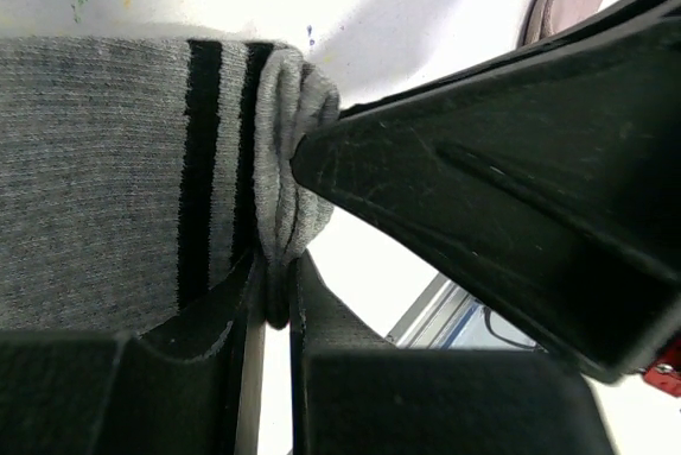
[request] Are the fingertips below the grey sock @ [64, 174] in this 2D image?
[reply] Yes
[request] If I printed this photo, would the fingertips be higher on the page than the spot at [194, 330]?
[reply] Yes
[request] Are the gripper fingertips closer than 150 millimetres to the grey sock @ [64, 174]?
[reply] Yes
